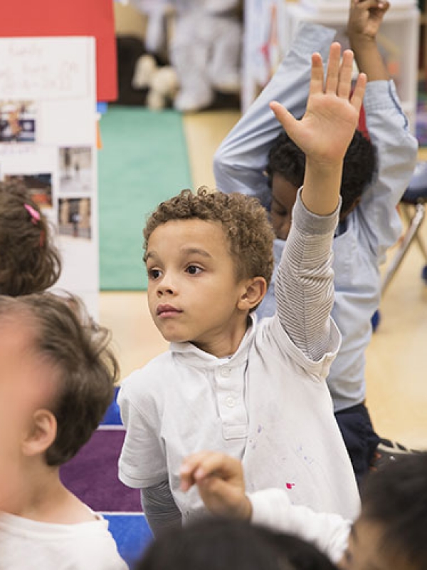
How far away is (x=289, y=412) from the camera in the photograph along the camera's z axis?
2.15 metres

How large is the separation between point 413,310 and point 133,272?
1.12m

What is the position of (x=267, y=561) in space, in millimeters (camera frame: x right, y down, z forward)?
(41, 210, 1108)

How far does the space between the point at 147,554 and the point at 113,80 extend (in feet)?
10.2

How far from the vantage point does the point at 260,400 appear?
6.98ft

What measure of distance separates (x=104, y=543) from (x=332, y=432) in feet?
1.83

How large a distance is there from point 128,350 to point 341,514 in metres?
2.45

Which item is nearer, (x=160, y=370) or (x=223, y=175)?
(x=160, y=370)

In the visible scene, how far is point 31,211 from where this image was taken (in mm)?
3316

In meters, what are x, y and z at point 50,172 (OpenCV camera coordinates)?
(-0.46, -0.32, 4.17)

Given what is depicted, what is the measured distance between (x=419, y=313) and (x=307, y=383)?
289cm

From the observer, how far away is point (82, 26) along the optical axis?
401cm

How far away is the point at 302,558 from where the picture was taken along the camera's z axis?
3.87 ft

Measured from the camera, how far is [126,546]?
3000 mm

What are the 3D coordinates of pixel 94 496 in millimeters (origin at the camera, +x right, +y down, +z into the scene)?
(-275, 487, 3372)

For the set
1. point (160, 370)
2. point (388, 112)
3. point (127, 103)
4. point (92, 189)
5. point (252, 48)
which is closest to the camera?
point (160, 370)

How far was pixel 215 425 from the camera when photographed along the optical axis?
2.09 m

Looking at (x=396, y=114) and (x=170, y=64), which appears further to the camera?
(x=170, y=64)

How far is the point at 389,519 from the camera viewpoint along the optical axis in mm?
1268

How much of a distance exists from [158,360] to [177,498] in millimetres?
214

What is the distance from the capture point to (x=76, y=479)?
3477mm

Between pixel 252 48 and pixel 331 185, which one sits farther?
pixel 252 48

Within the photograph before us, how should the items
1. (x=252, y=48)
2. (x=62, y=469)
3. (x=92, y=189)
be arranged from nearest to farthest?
1. (x=62, y=469)
2. (x=92, y=189)
3. (x=252, y=48)
